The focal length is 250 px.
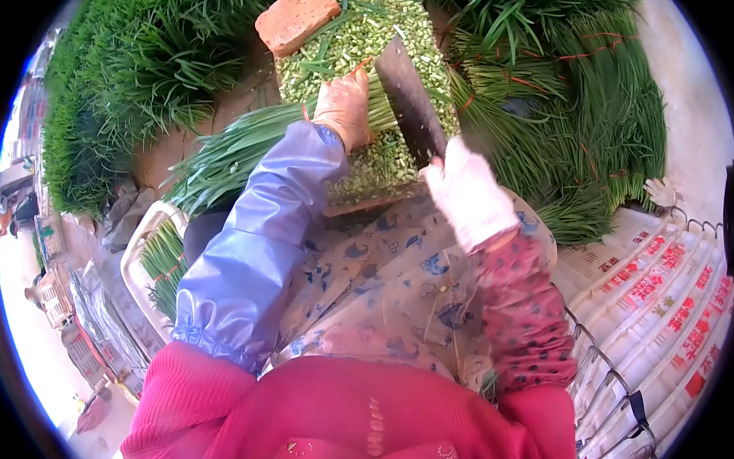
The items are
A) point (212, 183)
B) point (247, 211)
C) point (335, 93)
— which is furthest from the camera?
point (212, 183)

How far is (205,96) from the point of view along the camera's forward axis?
625mm

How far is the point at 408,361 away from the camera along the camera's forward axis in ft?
0.980

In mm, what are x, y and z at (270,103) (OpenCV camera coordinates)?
(-309, -397, 658)

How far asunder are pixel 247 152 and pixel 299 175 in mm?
159

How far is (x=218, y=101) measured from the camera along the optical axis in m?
0.647

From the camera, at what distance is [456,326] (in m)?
0.336

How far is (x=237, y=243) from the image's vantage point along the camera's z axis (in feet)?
0.713

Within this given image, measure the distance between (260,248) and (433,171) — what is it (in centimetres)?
21.1

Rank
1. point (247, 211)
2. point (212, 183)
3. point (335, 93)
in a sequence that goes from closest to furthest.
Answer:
point (247, 211)
point (335, 93)
point (212, 183)

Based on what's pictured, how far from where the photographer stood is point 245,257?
0.214 m

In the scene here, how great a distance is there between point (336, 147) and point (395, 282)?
23.2 cm

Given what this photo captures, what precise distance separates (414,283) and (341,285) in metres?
0.147

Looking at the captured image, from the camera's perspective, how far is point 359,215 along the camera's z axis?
74.1 centimetres

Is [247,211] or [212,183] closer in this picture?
[247,211]

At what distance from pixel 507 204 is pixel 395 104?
0.225 meters

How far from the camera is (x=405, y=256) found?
40.4cm

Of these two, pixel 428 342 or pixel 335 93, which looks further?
pixel 428 342

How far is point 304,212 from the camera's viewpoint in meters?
0.270

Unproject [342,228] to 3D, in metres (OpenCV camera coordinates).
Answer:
(-0.069, -0.003, 0.704)

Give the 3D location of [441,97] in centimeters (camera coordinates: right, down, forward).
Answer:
(12.9, -22.8, 36.6)

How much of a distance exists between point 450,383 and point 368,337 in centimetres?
13.0
